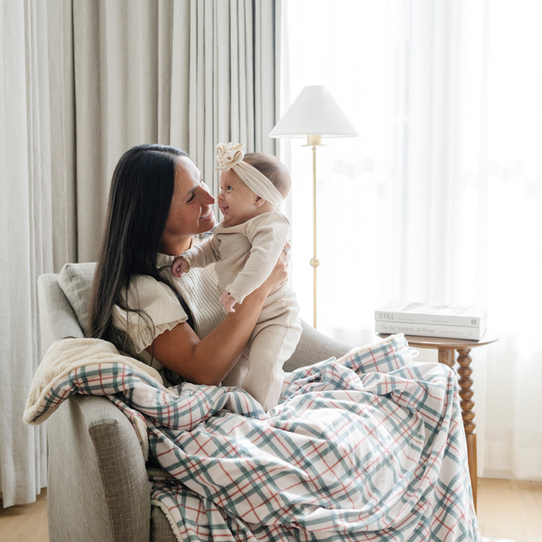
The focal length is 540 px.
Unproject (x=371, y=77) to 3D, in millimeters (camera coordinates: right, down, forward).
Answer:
(421, -810, 2264)

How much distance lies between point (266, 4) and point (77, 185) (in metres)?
1.14

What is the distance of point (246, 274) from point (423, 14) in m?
1.55

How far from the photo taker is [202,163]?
7.63 feet

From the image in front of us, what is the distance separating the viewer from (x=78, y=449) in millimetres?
1100

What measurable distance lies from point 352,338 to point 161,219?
4.26 ft

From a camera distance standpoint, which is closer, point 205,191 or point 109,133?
point 205,191

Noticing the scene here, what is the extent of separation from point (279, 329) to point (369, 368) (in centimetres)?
25

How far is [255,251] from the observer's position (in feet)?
4.29

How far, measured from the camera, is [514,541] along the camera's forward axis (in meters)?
1.82

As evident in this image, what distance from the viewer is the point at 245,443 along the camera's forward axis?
1.04m

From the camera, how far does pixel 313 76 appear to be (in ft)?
7.57

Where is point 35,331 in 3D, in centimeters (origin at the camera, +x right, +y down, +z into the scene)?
(-90, 23, 208)

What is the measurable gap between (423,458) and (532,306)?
128 cm

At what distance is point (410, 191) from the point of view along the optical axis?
2.27m

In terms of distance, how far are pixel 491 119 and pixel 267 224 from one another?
132 cm

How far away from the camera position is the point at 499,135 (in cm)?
219

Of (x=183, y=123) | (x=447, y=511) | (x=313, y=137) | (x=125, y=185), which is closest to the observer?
(x=447, y=511)

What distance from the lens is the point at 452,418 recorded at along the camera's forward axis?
1215mm

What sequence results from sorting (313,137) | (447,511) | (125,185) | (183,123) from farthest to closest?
(183,123) → (313,137) → (125,185) → (447,511)

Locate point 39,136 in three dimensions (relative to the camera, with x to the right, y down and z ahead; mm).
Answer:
(-887, -514, 2072)

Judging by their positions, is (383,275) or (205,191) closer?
(205,191)

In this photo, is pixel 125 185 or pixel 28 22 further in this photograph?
pixel 28 22
